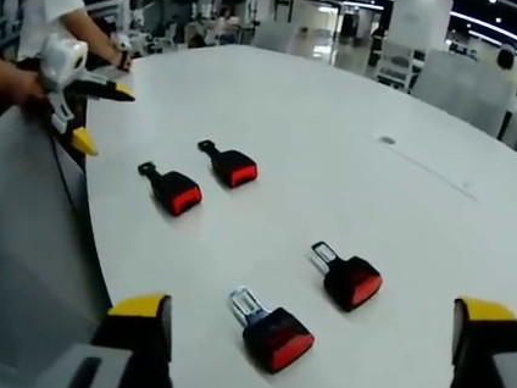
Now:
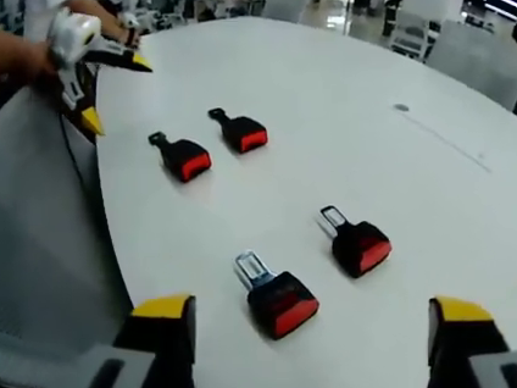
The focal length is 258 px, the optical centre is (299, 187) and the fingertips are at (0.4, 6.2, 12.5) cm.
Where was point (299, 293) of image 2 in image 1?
[294, 328]
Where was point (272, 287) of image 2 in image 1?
[267, 323]
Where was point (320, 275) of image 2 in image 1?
[313, 310]
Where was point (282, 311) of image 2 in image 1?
[278, 346]
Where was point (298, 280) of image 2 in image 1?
[292, 315]
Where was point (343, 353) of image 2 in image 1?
[338, 384]
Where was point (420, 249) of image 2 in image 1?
[410, 279]
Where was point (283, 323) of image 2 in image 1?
[279, 358]
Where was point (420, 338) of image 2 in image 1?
[412, 364]
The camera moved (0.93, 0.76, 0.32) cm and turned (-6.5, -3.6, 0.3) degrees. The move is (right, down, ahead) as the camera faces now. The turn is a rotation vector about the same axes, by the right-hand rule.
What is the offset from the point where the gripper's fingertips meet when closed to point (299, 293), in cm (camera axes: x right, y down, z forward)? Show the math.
In image 1: (294, 328)
Lens distortion: significant, but it mostly cancels in the depth
Without the rotation = (294, 328) rotated by (6.5, 3.6, -0.3) degrees = (311, 292)
Shift in x = 311 - 299 = 12 px
Pixels from centre = 311 - 299 = 12 px
Depth = (focal length · move right - pixels from centre · move ahead) / shift = (258 · 0.93 - 12 · 0.32) / 12 = (239.94 - 3.84) / 12 = 236.1 / 12 = 19.7 cm
Right of the camera ≈ 0.0 cm
Down from the camera ≈ 8.6 cm
From the fingertips = (right, down, depth) - fingertips = (0.0, 8.6, 19.7) - (0.4, 6.2, 12.5) = (-0.4, 2.4, 7.2) cm
If I closed now, would that point be between the fingertips? no
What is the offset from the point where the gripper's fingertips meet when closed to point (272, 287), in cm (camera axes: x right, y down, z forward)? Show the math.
In image 1: (267, 323)
Lens distortion: too large to triangulate
Depth ≈ 20.9 cm
Right of the camera ≈ -2.3 cm
Down from the camera ≈ 8.6 cm
From the fingertips = (right, down, depth) - fingertips = (-2.3, 8.6, 20.9) - (0.4, 6.2, 12.5) = (-2.7, 2.4, 8.4) cm
If I closed now, would that point be between the fingertips? no
